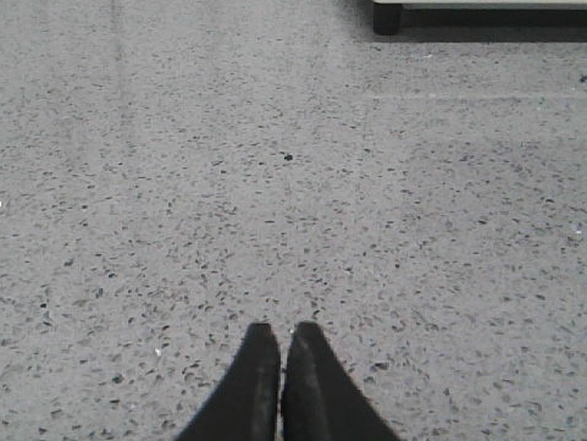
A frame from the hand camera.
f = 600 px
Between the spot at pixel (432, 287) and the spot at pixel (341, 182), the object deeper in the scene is the spot at pixel (341, 182).
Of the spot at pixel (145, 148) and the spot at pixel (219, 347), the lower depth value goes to the spot at pixel (219, 347).
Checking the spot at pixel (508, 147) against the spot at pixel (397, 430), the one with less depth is the spot at pixel (397, 430).
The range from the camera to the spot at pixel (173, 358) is 17.4 cm.
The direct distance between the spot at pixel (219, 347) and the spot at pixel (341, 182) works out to 9.7 cm.
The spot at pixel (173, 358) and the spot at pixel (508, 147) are 17.8 cm apart.
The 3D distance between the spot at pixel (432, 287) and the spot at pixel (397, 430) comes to 5.6 cm.
